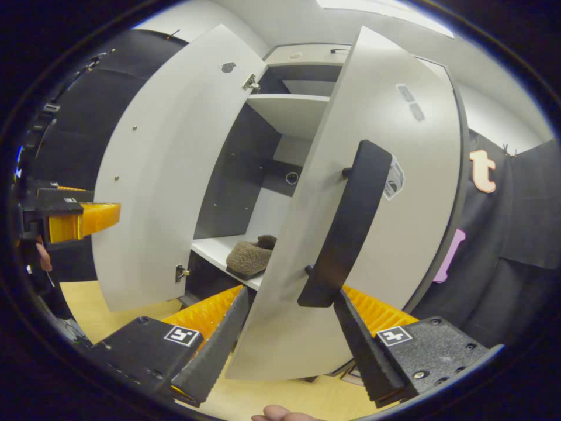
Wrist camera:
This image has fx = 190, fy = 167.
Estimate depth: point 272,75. Approx. 43.2cm.
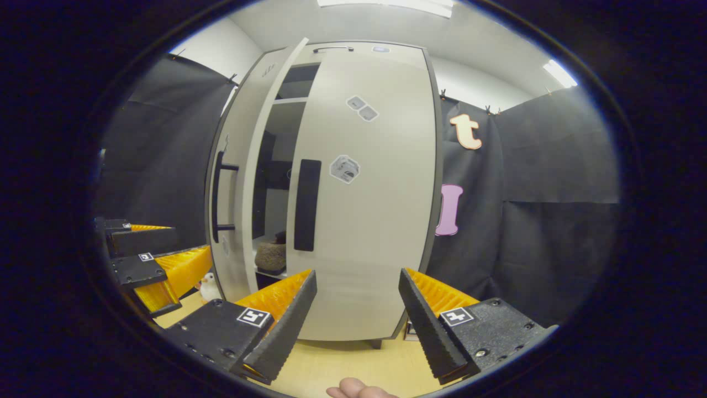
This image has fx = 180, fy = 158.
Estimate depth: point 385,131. Approx. 24.7cm.
